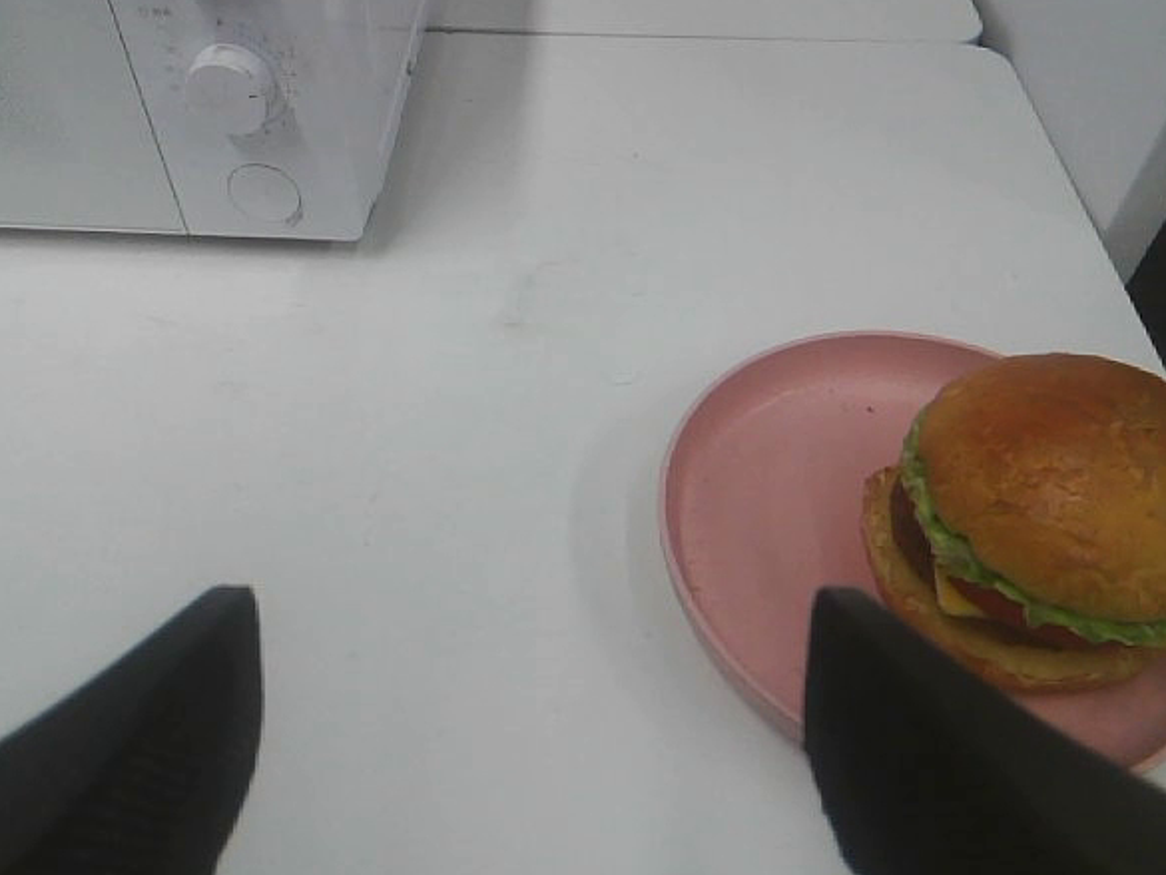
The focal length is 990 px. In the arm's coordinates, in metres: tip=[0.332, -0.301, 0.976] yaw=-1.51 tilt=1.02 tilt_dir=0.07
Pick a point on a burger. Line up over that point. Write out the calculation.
Burger: at (1045, 517)
Going straight down, the gripper lands: below the image
Error right in the image ≈ 0.161 m
Error up in the image ≈ 0.111 m
Image right, in the arm's axes = (cos(yaw), sin(yaw)) = (cos(-1.51), sin(-1.51)) = (0.061, -0.998)
Image up, in the arm's axes = (-sin(yaw), cos(yaw)) = (0.998, 0.061)
Move = error right × image right + error up × image up = 0.161 × (0.061, -0.998) + 0.111 × (0.998, 0.061) = (0.121, -0.154) m
Goal = tip + move = (0.332, -0.301) + (0.121, -0.154) = (0.453, -0.455) m
Distance to move = √(0.121² + (-0.154)²) = 0.196 m
Already lined up (within 0.02 m)? 0.196 ≥ 0.02, so no
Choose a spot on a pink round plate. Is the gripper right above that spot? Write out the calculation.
Pink round plate: at (796, 497)
Going straight down, the gripper lands: below the image
Error right in the image ≈ 0.113 m
Error up in the image ≈ 0.172 m
Image right, in the arm's axes = (cos(yaw), sin(yaw)) = (cos(-1.51), sin(-1.51)) = (0.061, -0.998)
Image up, in the arm's axes = (-sin(yaw), cos(yaw)) = (0.998, 0.061)
Move = error right × image right + error up × image up = 0.113 × (0.061, -0.998) + 0.172 × (0.998, 0.061) = (0.179, -0.102) m
Goal = tip + move = (0.332, -0.301) + (0.179, -0.102) = (0.511, -0.403) m
Distance to move = √(0.179² + (-0.102)²) = 0.206 m
Lined up (within 0.02 m)? 0.206 ≥ 0.02, so no
